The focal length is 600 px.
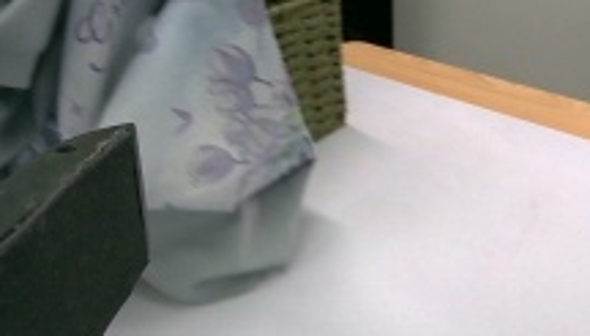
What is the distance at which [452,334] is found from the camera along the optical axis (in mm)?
302

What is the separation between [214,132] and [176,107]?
0.022 meters

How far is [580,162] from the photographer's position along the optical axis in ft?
1.333

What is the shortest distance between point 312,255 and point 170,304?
0.085 metres

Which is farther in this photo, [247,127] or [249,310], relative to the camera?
[249,310]

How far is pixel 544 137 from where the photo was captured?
44.0 cm

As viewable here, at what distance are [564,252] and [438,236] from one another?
0.075 meters

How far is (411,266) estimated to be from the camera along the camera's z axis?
1.140 feet

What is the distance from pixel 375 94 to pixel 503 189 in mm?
185

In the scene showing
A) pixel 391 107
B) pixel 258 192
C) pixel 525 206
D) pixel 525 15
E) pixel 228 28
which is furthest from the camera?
pixel 525 15

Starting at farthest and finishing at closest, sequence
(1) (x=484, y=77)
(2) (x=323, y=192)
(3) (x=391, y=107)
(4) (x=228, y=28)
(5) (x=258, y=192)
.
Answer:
(1) (x=484, y=77)
(3) (x=391, y=107)
(2) (x=323, y=192)
(5) (x=258, y=192)
(4) (x=228, y=28)

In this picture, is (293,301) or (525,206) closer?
(293,301)

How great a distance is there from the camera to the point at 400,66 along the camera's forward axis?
0.618 m

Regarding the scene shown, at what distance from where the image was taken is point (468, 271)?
0.337 metres

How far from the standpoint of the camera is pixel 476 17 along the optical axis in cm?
164.7

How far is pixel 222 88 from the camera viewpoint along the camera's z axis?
29.6 cm

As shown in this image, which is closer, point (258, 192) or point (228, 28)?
point (228, 28)

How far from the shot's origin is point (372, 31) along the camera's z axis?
5.408 feet

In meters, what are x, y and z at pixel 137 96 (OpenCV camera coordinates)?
(-0.072, -0.034, 0.286)

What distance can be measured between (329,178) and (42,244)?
368 mm

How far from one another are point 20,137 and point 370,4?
4.673 ft

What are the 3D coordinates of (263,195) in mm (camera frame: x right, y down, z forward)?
(-16, 14, 335)

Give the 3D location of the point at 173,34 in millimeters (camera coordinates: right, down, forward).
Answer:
(-56, -63, 284)
